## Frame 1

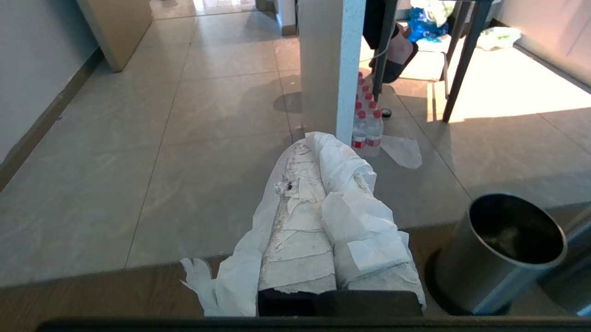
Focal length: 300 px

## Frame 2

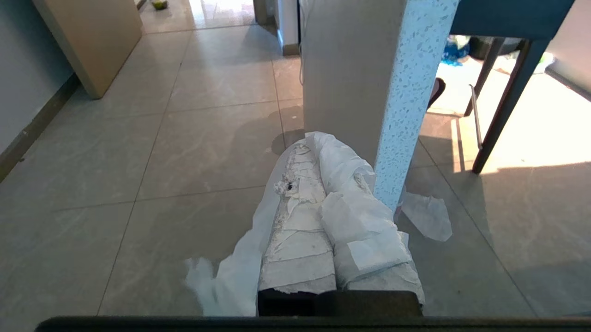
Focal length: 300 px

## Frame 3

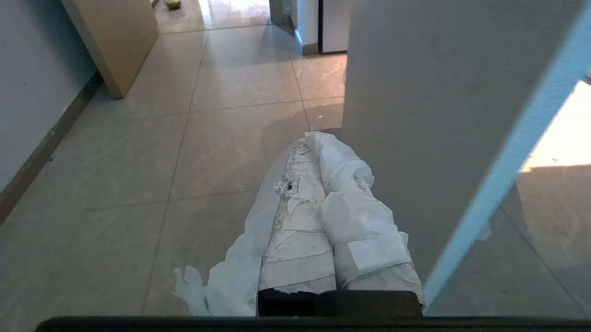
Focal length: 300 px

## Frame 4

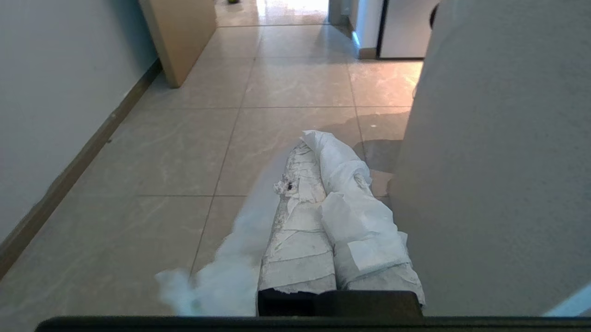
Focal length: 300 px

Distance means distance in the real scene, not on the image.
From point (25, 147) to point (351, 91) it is 5 feet.
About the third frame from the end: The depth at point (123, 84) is 6 feet.
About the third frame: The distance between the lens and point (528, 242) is 3 feet.
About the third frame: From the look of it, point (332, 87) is 6 feet from the camera.
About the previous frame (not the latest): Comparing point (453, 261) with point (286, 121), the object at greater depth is point (286, 121).
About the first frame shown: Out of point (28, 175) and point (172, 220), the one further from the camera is point (28, 175).
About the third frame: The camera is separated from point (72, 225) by 4 feet.
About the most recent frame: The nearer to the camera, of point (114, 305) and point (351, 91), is point (114, 305).
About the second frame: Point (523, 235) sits 3 feet from the camera.
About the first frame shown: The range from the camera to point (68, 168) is 4 feet.
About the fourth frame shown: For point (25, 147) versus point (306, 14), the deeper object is point (306, 14).
